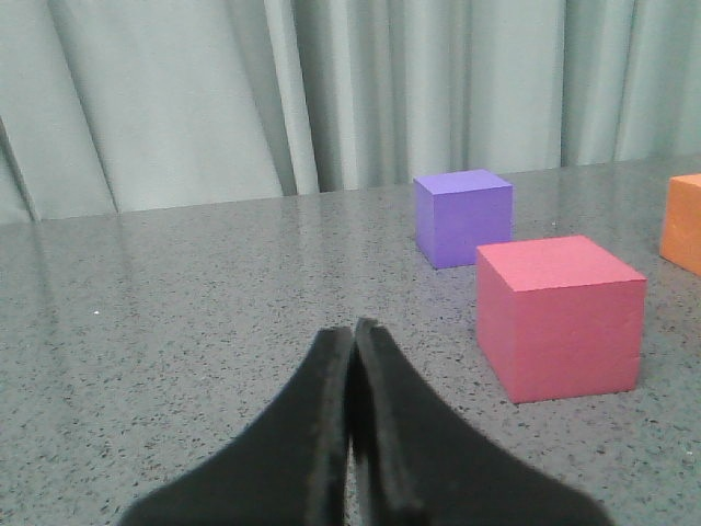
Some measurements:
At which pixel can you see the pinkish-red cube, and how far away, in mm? x=559, y=316, 241 mm
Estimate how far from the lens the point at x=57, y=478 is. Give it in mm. 234
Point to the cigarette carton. No cigarette carton in this image.
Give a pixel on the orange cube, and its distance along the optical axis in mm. x=685, y=223, 369 mm
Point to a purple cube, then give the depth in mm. x=462, y=215, 398 mm
